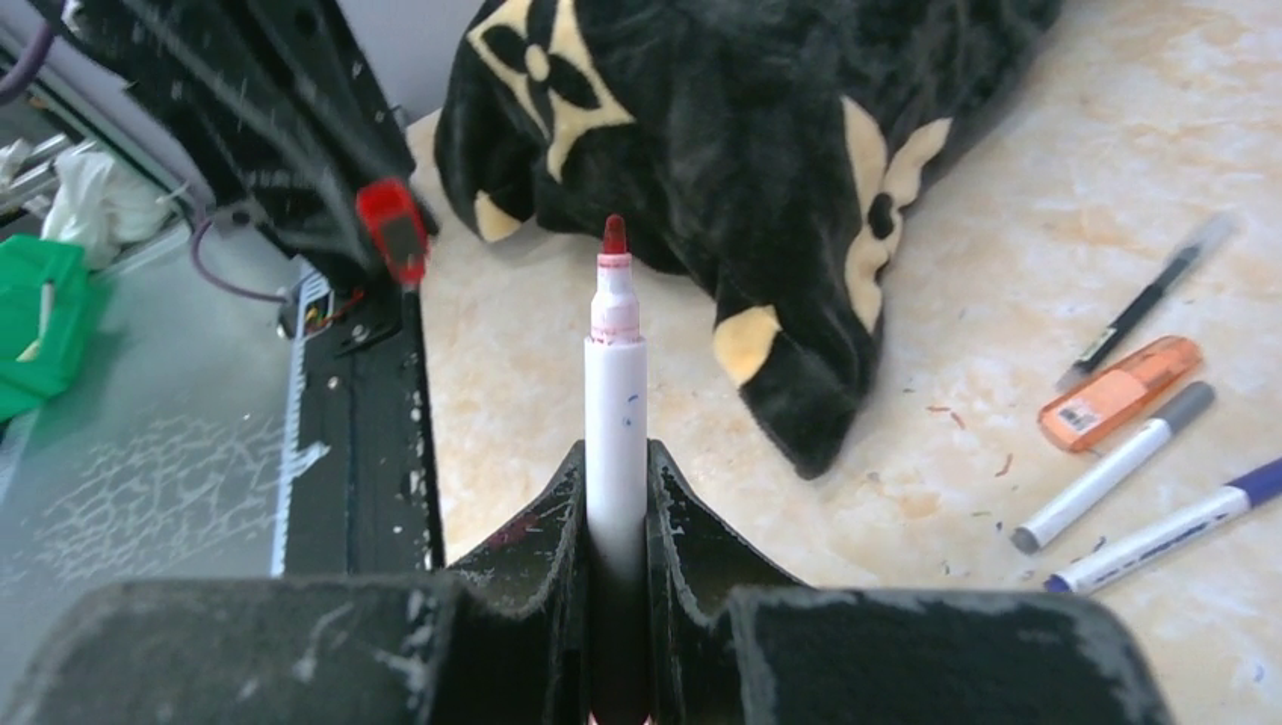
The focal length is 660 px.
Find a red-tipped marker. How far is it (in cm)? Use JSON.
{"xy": [616, 249], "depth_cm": 9.6}
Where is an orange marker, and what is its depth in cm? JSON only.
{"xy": [1105, 401], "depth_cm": 32.4}
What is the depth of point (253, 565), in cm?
47.4
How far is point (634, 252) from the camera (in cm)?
46.6
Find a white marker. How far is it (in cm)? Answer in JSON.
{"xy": [1176, 414], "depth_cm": 31.3}
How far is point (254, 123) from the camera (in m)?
0.199
